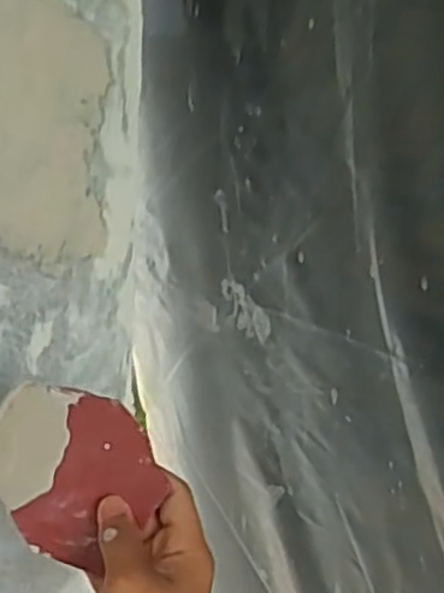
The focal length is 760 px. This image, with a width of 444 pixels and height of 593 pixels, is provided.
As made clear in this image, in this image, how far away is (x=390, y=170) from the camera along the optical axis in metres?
0.457

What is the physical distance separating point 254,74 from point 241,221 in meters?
0.105

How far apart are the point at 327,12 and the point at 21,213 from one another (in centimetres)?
21.2

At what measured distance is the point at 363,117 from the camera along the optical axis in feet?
1.513

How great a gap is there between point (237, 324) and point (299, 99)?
0.620 feet

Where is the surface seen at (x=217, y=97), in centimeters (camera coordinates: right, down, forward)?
(-0.5, -13.7, 55.0)

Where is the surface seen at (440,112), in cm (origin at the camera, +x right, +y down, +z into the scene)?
(11.3, -9.4, 42.1)

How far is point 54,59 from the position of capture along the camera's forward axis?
446mm

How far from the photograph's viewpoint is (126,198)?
497 mm

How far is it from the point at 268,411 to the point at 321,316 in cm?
11.6

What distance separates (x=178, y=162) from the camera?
1.965ft

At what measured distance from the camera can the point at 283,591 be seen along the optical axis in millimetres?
688

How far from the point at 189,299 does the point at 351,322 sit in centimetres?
17.0

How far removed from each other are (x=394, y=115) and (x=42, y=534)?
0.307 meters

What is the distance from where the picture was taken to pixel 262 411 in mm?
629

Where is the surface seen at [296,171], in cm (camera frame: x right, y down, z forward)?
(4.8, -8.0, 51.9)

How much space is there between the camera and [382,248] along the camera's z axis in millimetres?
479

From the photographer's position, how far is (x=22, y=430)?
0.404 metres
